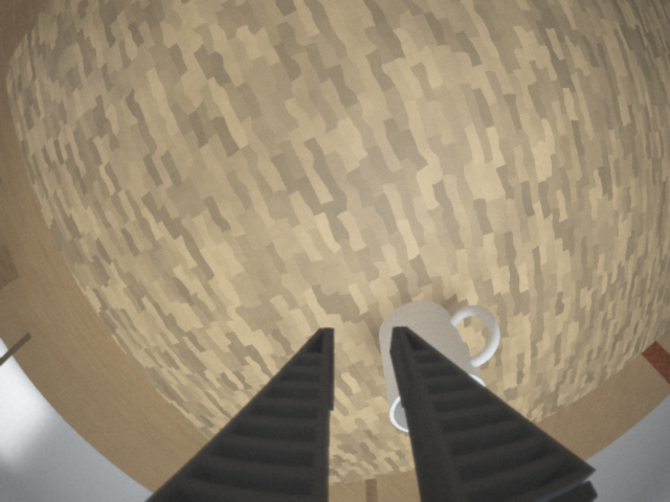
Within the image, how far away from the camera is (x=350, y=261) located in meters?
0.266

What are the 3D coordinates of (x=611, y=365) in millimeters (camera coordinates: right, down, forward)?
(524, 217, 331)

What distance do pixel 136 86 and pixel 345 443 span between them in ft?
1.792

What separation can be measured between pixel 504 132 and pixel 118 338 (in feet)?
1.764

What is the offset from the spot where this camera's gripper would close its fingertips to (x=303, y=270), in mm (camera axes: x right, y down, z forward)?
(-41, -16, 164)

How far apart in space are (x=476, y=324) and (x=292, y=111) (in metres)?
0.288

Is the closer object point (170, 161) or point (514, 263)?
point (170, 161)

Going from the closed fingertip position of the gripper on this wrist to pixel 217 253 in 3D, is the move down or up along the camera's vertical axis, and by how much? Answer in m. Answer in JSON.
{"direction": "up", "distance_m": 0.032}

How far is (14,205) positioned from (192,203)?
2.190 metres

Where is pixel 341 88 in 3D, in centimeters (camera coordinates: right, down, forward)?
(0.6, -13.3, 21.0)

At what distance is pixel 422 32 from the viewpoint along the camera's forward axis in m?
0.187

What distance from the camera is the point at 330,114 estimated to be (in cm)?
21.8

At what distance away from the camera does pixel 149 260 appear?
0.274 meters

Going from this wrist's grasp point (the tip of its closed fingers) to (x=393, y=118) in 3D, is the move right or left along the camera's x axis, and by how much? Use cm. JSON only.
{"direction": "right", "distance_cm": 3.7}

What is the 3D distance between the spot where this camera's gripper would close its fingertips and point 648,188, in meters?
0.445

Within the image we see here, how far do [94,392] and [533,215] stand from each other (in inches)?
116.02

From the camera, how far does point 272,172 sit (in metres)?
0.238

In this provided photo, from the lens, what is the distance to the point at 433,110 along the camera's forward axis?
0.698 ft

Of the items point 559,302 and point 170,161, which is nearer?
point 170,161

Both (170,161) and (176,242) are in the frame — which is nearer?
(170,161)

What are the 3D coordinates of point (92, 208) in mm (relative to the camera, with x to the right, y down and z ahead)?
(-287, -50, 253)

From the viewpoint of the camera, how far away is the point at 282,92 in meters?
0.212

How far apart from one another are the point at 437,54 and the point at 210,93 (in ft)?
0.652

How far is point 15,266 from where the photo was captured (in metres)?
1.218

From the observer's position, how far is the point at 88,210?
25.4cm
